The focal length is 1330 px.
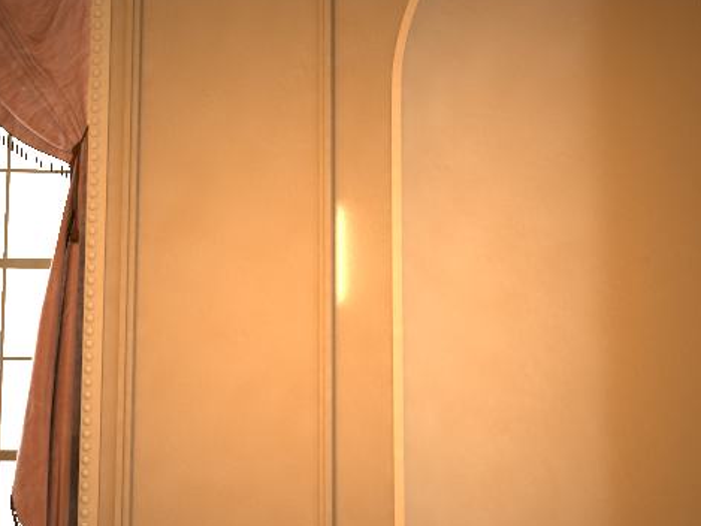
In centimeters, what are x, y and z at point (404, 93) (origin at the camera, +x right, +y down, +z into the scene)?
(15, -47, 370)

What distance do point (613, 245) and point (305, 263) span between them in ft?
2.83

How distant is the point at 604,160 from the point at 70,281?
1619 mm

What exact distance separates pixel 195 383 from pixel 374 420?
593mm

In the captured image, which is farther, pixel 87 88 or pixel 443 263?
pixel 87 88

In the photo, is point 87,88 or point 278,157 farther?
point 87,88

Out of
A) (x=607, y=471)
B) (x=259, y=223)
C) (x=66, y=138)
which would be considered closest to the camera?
(x=607, y=471)

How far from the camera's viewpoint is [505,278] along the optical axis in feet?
12.3

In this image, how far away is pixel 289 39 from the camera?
392 cm

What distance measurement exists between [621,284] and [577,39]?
0.72 metres

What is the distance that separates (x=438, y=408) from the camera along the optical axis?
361 centimetres

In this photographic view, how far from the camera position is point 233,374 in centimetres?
379

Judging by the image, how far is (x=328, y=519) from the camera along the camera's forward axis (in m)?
3.55

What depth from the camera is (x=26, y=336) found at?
4226 mm

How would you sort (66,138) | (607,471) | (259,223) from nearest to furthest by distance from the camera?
(607,471) → (259,223) → (66,138)

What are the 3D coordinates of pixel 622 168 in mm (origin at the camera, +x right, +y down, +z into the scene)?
(759, -263, 3749)

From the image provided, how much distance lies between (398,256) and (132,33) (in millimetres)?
1177

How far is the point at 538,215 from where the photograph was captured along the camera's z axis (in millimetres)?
3804

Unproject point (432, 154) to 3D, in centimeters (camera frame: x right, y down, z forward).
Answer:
(23, -30, 375)

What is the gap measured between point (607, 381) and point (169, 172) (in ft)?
4.70

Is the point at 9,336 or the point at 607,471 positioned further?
the point at 9,336

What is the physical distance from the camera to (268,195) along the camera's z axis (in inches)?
152

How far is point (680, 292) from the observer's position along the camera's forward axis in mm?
3554
